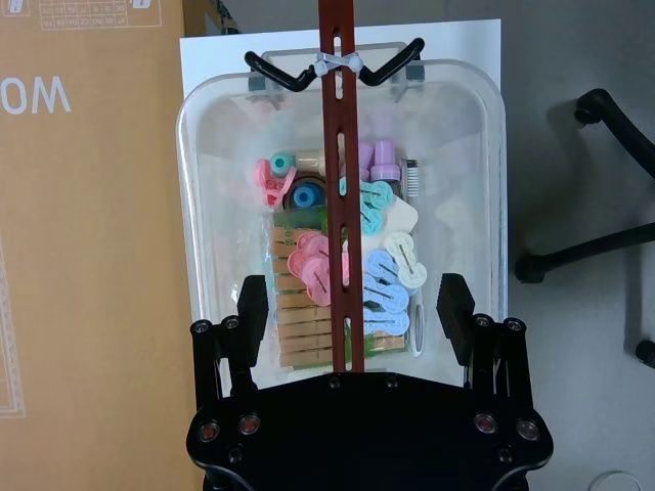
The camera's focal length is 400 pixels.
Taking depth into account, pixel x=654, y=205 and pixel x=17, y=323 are 1239 millimeters apart.
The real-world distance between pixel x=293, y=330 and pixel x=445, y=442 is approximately 276 millimeters.
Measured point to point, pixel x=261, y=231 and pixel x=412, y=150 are 158 millimeters apart.
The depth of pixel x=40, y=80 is 422 millimeters.
